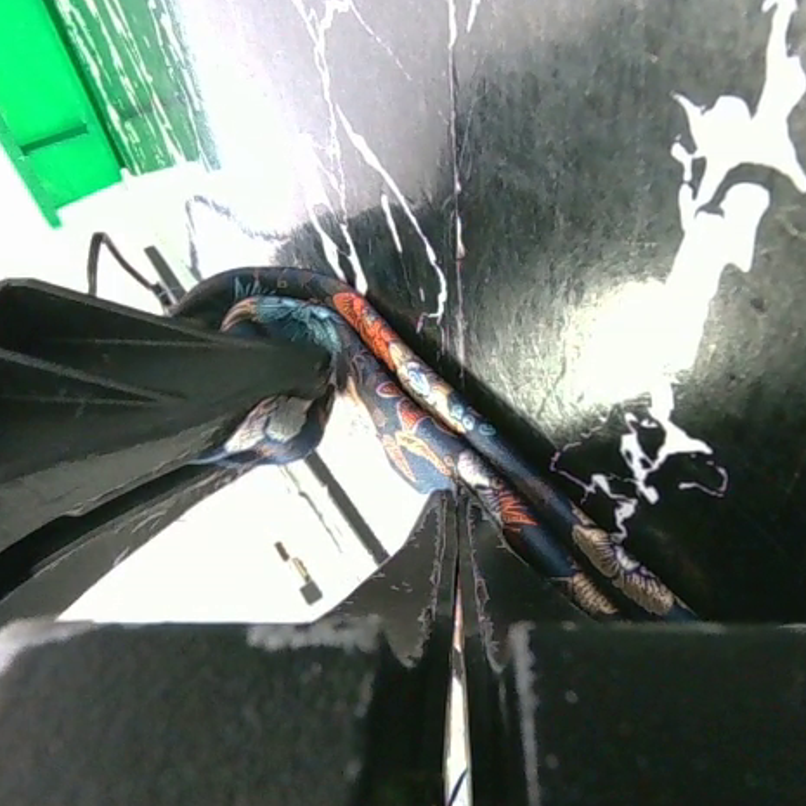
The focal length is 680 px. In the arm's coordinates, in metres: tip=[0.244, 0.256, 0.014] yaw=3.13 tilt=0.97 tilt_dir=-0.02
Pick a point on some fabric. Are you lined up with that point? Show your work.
Fabric: pixel (441, 444)
Where the gripper would land, going straight down: (484, 490)
Offset right in the image ≈ -0.003 m
Offset up in the image ≈ 0.019 m
Image right, in the arm's axes = (cos(yaw), sin(yaw)) = (cos(3.13), sin(3.13)) = (-1.000, 0.012)
Image up, in the arm's axes = (-sin(yaw), cos(yaw)) = (-0.012, -1.000)
Move = offset right × image right + offset up × image up = -0.003 × (-1.000, 0.012) + 0.019 × (-0.012, -1.000) = (0.003, -0.019) m
Target = tip + move = (0.244, 0.256) + (0.003, -0.019) = (0.247, 0.237) m
Distance to move = √(0.003² + (-0.019)²) = 0.019 m
Lined up (within 0.02 m)? 0.019 < 0.02, so yes
